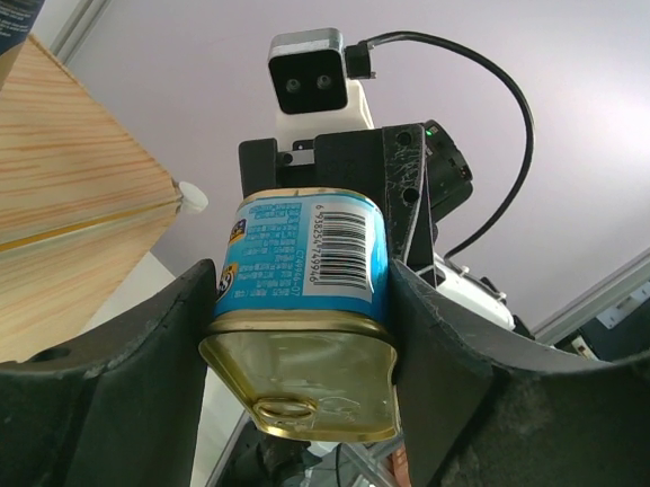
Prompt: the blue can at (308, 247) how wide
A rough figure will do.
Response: Around 47 mm, I'd say.

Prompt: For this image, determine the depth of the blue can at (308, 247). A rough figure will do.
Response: Looks like 122 mm.

